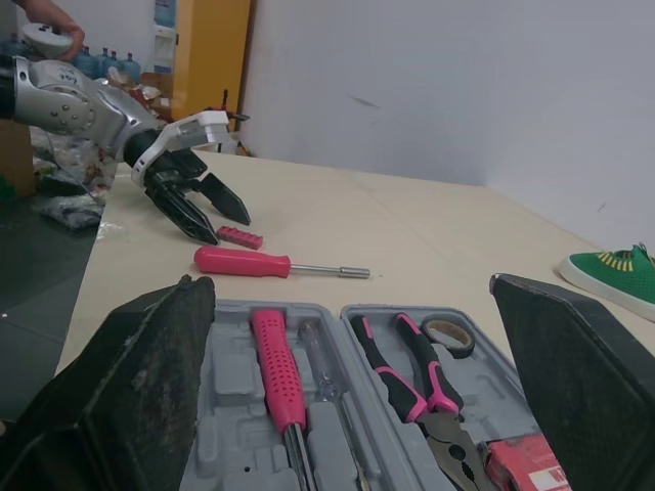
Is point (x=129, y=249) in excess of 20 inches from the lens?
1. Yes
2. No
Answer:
2
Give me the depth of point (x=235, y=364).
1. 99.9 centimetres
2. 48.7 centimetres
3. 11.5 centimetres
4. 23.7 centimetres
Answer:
4
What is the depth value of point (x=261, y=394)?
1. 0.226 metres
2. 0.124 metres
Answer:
1
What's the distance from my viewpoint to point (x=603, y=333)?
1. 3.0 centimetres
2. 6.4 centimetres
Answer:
2
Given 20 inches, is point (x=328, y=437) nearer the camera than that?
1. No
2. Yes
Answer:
2
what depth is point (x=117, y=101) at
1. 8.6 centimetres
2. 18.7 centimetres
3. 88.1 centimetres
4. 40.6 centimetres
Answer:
4
